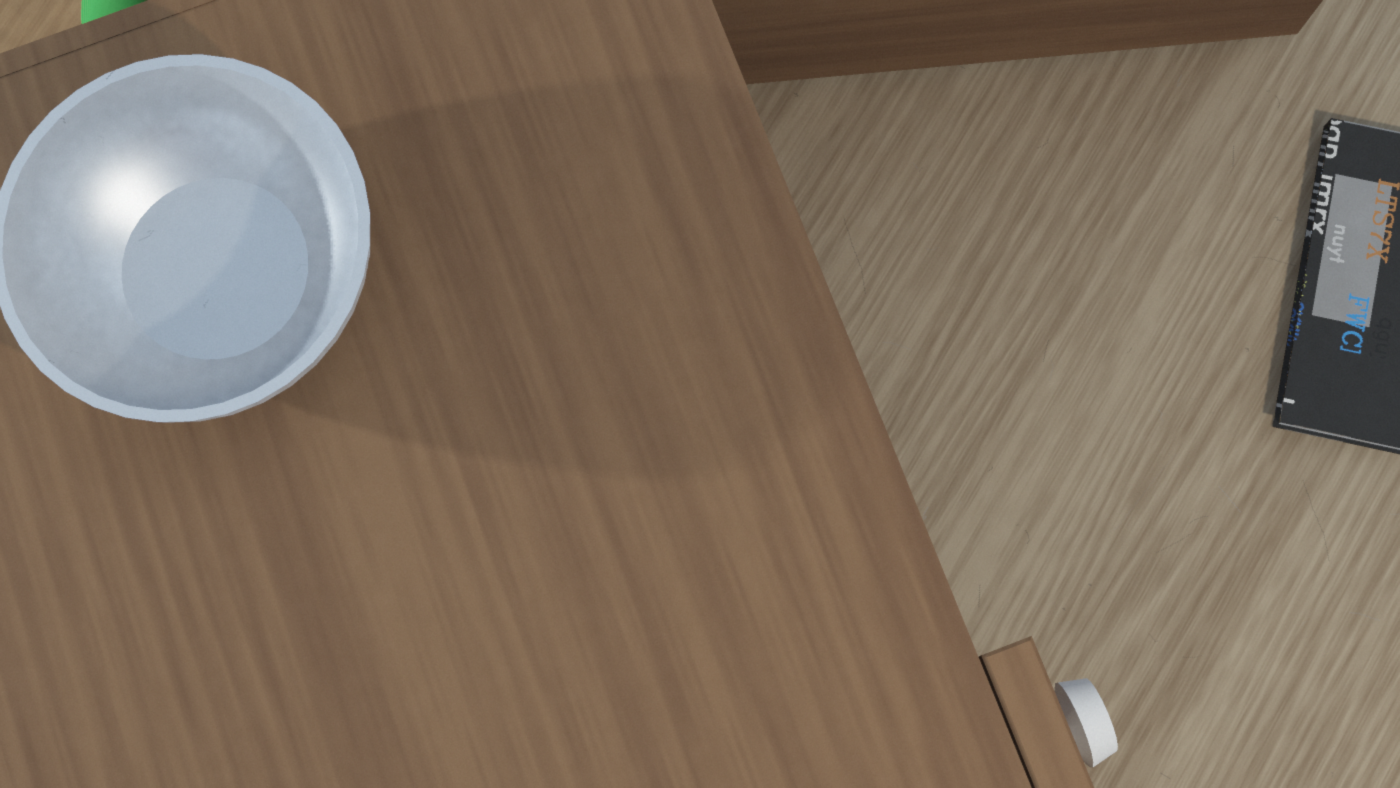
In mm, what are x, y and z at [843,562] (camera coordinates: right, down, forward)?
(37, 44, 488)

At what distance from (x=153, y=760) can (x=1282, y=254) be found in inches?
17.95

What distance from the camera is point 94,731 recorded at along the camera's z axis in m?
0.483

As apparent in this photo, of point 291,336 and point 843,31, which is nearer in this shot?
point 291,336

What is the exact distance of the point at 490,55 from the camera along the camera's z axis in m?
0.517

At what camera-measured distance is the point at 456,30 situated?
519mm

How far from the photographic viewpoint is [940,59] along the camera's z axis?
0.722m

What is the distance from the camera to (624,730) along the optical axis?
1.576 ft

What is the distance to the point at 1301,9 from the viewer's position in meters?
0.705

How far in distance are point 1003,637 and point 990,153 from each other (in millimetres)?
186

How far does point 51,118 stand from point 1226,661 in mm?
447

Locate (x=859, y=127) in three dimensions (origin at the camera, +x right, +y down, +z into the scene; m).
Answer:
(0.062, -0.104, 0.729)

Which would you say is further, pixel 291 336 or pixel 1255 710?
pixel 1255 710

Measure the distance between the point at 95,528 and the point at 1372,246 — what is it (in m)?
0.471

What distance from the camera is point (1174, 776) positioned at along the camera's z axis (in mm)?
679

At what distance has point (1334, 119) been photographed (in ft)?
2.348

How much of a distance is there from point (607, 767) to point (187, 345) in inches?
6.19

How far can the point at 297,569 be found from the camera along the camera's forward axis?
1.608 feet

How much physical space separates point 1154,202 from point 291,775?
16.00 inches

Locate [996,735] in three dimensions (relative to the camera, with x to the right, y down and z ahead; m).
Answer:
(0.076, 0.087, 0.478)
